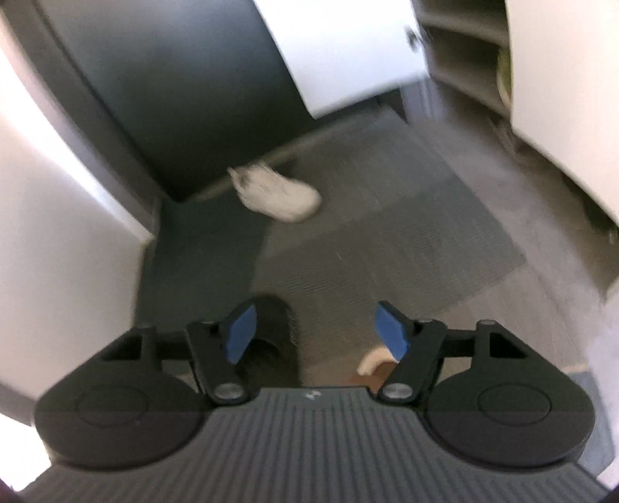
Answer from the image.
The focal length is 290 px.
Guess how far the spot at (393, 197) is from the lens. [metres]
0.705 metres.

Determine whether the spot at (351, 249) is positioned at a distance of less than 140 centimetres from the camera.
Yes.

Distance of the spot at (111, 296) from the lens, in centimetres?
66.6 centimetres.

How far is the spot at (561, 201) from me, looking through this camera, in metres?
0.512 metres.

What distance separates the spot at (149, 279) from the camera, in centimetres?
81.8 centimetres.

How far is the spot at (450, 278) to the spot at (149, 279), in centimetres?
85.9 centimetres.

